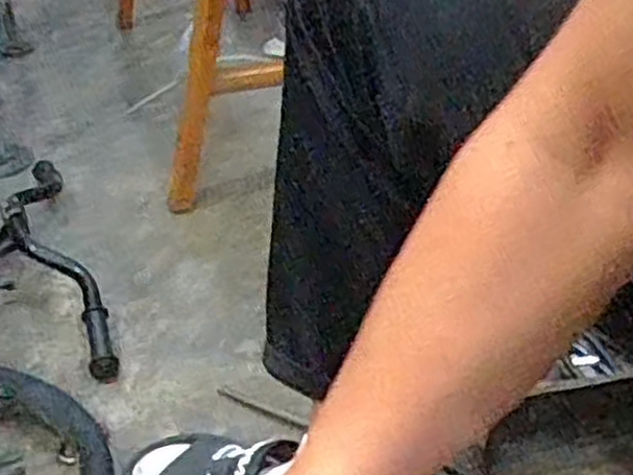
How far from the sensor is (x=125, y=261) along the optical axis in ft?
3.400

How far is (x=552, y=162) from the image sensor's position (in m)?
0.320

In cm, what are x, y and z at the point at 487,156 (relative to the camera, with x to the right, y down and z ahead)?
(7.0, -3.4, 34.2)

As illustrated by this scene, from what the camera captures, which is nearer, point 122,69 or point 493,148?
point 493,148

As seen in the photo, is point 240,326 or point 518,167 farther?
point 240,326

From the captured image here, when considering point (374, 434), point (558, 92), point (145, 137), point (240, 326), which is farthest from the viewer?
point (145, 137)

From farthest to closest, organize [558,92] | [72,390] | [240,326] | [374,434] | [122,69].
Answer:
[122,69]
[240,326]
[72,390]
[374,434]
[558,92]

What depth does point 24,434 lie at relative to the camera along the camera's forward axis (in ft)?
2.590

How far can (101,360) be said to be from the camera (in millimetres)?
862

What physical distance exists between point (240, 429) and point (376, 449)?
1.614 ft

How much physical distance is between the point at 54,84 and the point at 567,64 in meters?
1.280

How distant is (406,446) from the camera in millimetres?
354

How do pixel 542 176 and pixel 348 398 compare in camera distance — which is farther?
pixel 348 398

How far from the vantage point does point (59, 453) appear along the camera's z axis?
772 mm

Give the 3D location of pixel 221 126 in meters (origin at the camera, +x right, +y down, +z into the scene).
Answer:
(-0.155, -0.179, 1.281)

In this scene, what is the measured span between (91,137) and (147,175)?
164mm

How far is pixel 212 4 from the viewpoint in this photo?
3.503 ft

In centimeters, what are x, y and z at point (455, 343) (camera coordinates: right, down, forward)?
(5.8, 4.5, 34.2)

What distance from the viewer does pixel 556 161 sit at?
31.9 cm

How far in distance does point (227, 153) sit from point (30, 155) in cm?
33.1

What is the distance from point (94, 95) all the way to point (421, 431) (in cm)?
122.2

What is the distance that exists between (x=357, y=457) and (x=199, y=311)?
63.5 cm

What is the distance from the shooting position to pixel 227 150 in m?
1.245
